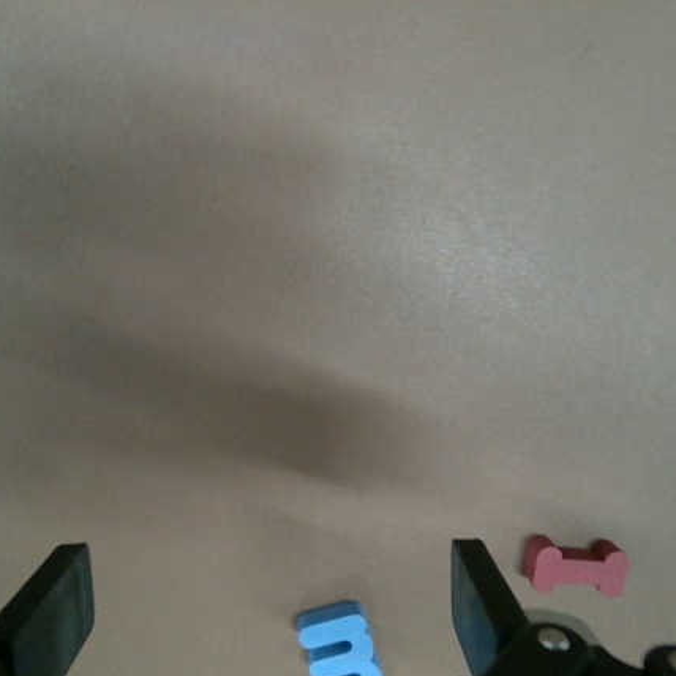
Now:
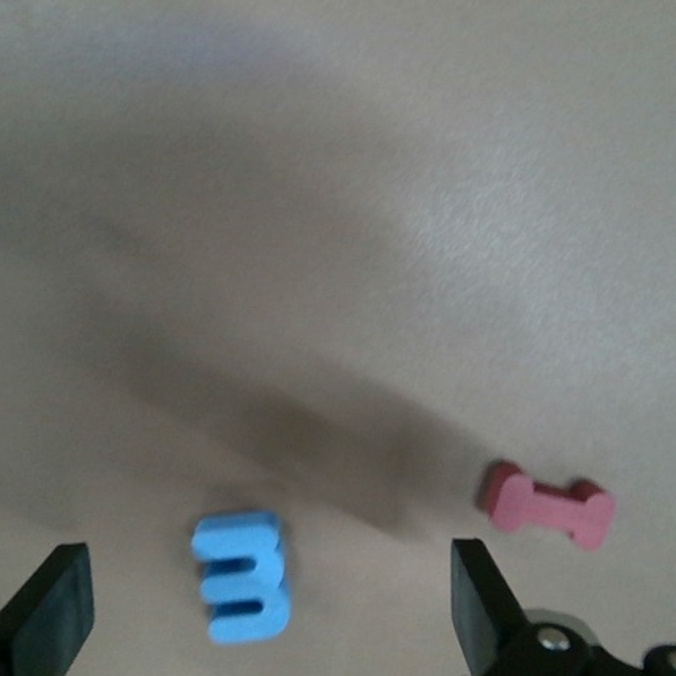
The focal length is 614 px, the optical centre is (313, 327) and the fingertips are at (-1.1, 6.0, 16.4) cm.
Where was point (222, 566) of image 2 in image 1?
[325, 651]
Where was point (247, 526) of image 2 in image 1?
[339, 617]
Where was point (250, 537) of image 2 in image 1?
[343, 625]
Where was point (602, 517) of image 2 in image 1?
[620, 570]
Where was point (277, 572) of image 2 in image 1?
[368, 650]
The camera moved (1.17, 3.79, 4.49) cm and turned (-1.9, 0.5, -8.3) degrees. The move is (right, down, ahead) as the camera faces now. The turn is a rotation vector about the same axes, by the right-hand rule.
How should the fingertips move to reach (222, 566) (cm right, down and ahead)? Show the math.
In image 1: (325, 651)
Lens distortion: small
Without the rotation = (325, 651) rotated by (1.9, -0.5, 8.3) degrees = (275, 624)
Parallax in y = 624 - 566 = 58 px
Pixels from centre = 624 - 327 = 297 px
Depth = (focal length · move down - pixels from centre · move ahead) / parallax = (614 · 3.79 - 297 · 4.49) / 58 = (2327.06 - 1333.53) / 58 = 993.53 / 58 = 17.1 cm
Right of the camera = (x - centre x) · depth / focal length = (222 - 313) · 17.1 / 614 = -2.5 cm
Down from the camera = (y - centre y) · depth / focal length = (566 - 327) · 17.1 / 614 = 6.7 cm
Offset = (right, down, depth) - fingertips = (-2.5, 6.7, 17.1) - (-1.1, 6.0, 16.4) = (-1.4, 0.7, 0.7) cm
Between the fingers? maybe
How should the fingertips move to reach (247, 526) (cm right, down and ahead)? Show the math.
In image 1: (339, 617)
Lens distortion: small
Without the rotation = (339, 617) rotated by (1.9, -0.5, 8.3) degrees = (293, 593)
Parallax in y = 593 - 526 = 67 px
Pixels from centre = 593 - 327 = 266 px
Depth = (focal length · move down - pixels from centre · move ahead) / parallax = (614 · 3.79 - 266 · 4.49) / 67 = (2327.06 - 1194.34) / 67 = 1132.72 / 67 = 16.9 cm
Right of the camera = (x - centre x) · depth / focal length = (247 - 313) · 16.9 / 614 = -1.8 cm
Down from the camera = (y - centre y) · depth / focal length = (526 - 327) · 16.9 / 614 = 5.5 cm
Offset = (right, down, depth) - fingertips = (-1.8, 5.5, 16.9) - (-1.1, 6.0, 16.4) = (-0.7, -0.5, 0.5) cm
Between the fingers? maybe
